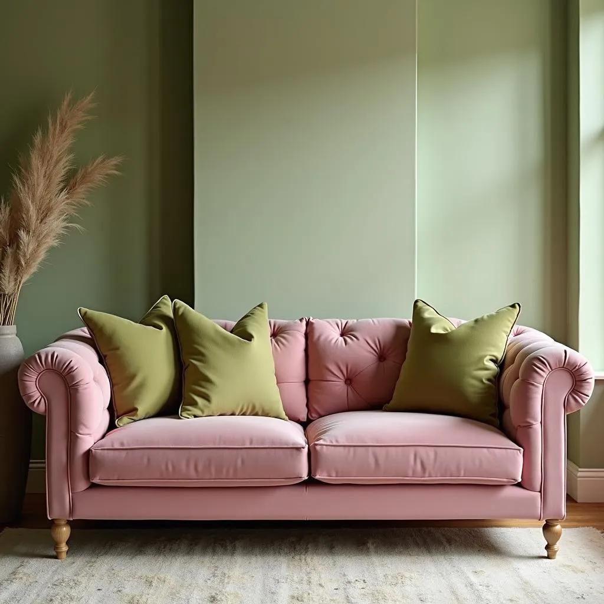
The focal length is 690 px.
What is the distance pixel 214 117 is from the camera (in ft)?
10.9

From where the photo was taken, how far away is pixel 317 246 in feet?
10.9

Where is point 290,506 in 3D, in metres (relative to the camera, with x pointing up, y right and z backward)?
(-0.73, -0.04, -2.44)

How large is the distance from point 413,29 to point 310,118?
64 cm

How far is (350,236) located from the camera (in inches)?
131

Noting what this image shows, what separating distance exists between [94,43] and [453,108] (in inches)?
71.3

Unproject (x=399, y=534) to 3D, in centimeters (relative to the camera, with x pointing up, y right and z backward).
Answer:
(-91, 38, -271)

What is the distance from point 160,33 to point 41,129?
0.75 metres

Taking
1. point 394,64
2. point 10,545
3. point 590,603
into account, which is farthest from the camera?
point 394,64

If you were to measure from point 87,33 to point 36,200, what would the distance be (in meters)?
0.94

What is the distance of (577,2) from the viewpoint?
3273mm

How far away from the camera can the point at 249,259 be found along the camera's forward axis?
131 inches

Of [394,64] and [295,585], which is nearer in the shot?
[295,585]

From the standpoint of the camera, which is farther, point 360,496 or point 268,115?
point 268,115

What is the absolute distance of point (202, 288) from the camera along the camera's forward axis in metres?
3.32

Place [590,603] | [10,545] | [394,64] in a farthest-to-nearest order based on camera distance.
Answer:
[394,64] → [10,545] → [590,603]

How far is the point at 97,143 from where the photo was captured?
3.42 metres

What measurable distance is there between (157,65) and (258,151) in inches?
26.9

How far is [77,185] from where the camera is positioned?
127 inches

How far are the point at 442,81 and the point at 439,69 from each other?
6 centimetres

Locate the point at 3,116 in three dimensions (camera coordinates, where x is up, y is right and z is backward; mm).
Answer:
(912, -1469, -3391)

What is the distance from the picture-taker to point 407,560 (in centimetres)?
246

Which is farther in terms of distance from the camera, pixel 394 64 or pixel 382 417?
pixel 394 64
